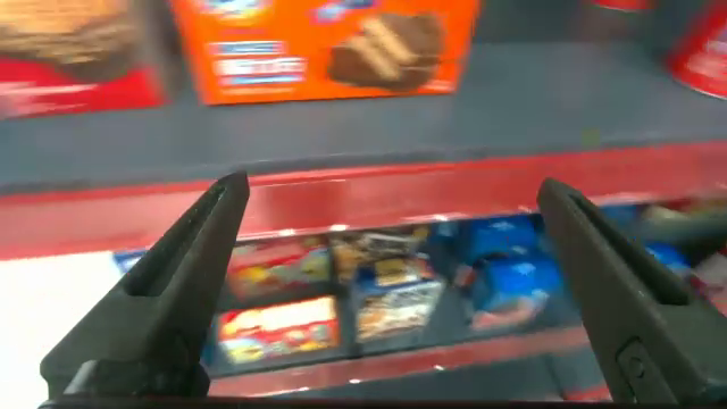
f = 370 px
[INFO] viewer distance to pixel (292, 177): 22 cm
[INFO] depth at pixel (406, 369): 57 cm
[INFO] pixel (76, 143) ↔ pixel (83, 53) distance: 5 cm
[INFO] pixel (83, 53) distance to camera: 21 cm
[INFO] which nearer pixel (81, 32) vs pixel (202, 207): pixel (202, 207)
[INFO] pixel (201, 224) camera depth: 10 cm
[INFO] pixel (292, 177) ↔ pixel (406, 369) distance: 45 cm
